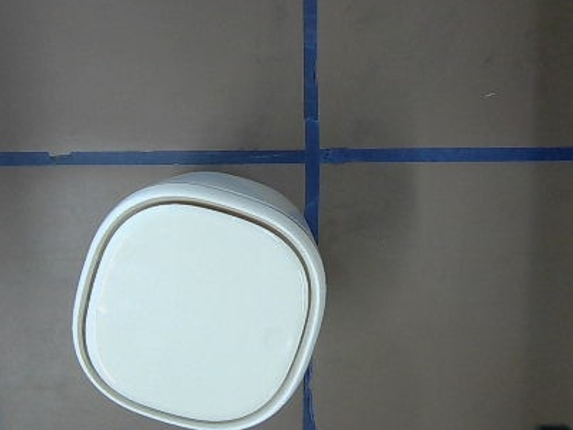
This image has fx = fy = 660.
1. distance camera pixel <492, 261>
The camera is 48.7 centimeters from pixel <492, 261>.
2. How far back from the lens is pixel <32, 119>?
The depth is 47.1 centimeters.
3. Need depth of pixel <429, 139> from the camera.
The depth is 47.1 centimeters.
